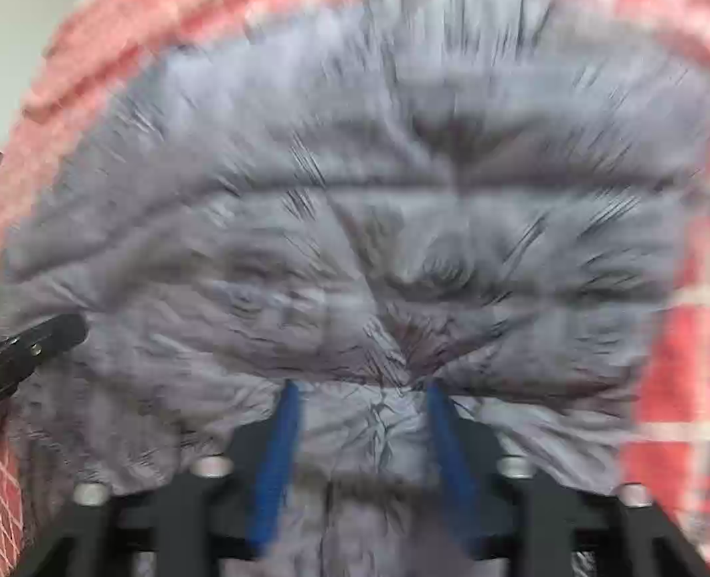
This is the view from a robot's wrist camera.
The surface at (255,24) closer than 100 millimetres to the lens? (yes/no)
No
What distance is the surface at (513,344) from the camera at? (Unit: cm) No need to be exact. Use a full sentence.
From the lens, the surface at (513,344) is about 13 centimetres away.
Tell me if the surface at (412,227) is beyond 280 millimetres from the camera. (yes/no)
No
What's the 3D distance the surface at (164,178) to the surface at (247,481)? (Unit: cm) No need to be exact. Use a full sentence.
Measured point to point, the surface at (164,178) and the surface at (247,481) are 20 centimetres apart.
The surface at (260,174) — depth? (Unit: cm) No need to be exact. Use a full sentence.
The depth of the surface at (260,174) is 18 centimetres.
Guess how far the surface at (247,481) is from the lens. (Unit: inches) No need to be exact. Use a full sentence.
The range from the camera to the surface at (247,481) is 3 inches.
